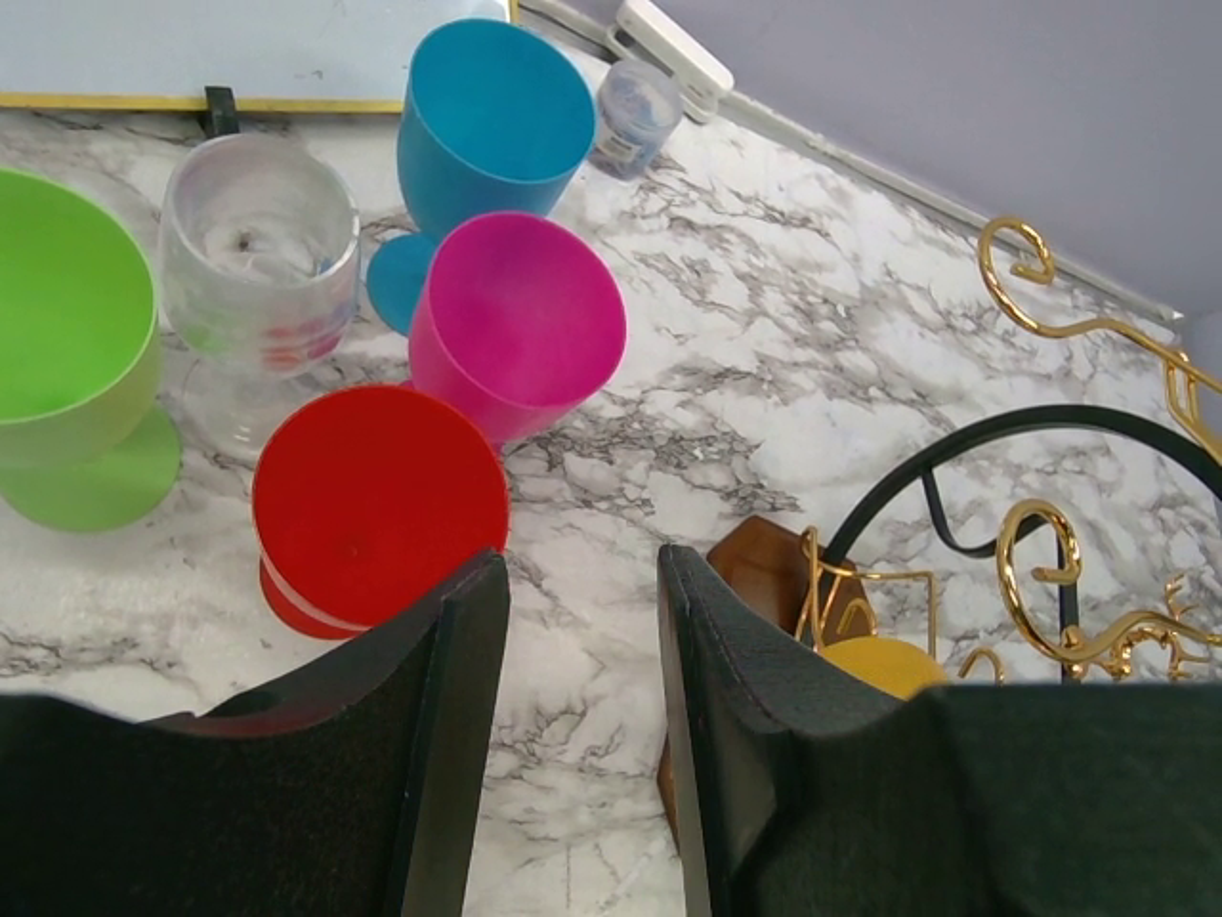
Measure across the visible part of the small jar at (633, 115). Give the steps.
Real size ≈ 7.6 cm
Edges: (606, 171), (656, 70)
Size in pixels = √((656 - 606)² + (171 - 70)²) = 113 px
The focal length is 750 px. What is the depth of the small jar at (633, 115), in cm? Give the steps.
Distance = focal length · real size / size in pixels = 750 · 7.6 / 113 = 50.4 cm
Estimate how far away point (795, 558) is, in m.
0.51
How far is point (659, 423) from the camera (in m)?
0.51
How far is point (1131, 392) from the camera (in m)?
0.78
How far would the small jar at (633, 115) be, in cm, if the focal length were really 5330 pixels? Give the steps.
Distance = focal length · real size / size in pixels = 5330 · 7.6 / 113 = 358.5 cm
